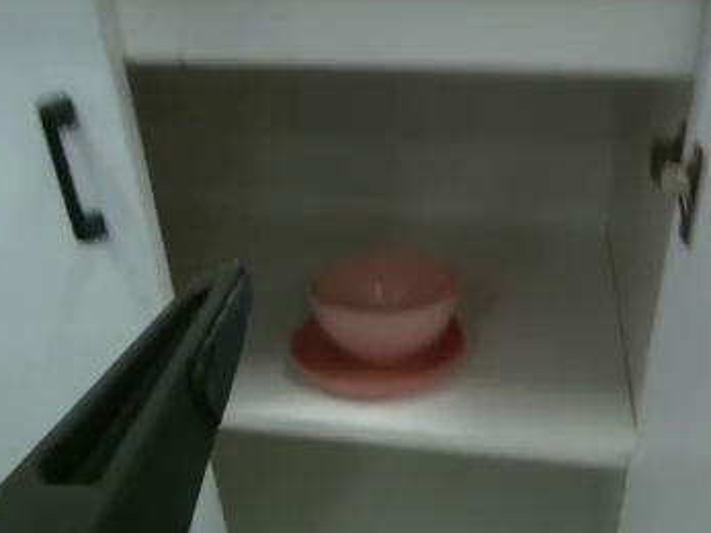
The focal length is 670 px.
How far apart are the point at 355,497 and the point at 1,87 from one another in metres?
0.586

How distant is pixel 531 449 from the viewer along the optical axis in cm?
51.3

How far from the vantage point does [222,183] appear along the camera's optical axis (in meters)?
0.963

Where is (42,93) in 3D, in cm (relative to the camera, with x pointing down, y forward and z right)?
(-11.2, 47.9, -20.0)

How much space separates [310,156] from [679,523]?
0.670 metres

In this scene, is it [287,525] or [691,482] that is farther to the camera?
[287,525]

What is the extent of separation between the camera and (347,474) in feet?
2.844

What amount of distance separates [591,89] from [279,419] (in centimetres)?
52.8

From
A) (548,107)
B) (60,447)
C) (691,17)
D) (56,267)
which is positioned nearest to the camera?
(60,447)

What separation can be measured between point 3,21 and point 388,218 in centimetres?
51.5

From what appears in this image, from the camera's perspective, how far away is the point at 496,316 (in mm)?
662

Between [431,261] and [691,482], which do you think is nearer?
[691,482]

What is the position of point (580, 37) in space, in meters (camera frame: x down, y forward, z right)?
(-0.129, 0.368, 0.127)

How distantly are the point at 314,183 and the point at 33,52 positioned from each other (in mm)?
513

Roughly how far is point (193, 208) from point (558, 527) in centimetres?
62.3

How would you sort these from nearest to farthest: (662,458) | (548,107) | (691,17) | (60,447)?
(60,447) < (691,17) < (662,458) < (548,107)

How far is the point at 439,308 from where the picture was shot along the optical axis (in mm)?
573

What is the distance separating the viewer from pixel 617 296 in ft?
2.189

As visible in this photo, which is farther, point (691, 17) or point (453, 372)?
point (453, 372)

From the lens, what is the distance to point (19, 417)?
620 mm

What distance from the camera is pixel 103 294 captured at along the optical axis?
21.42 inches

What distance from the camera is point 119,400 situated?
0.094 meters

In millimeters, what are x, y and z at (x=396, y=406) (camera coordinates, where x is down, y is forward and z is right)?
(121, 568, 37)
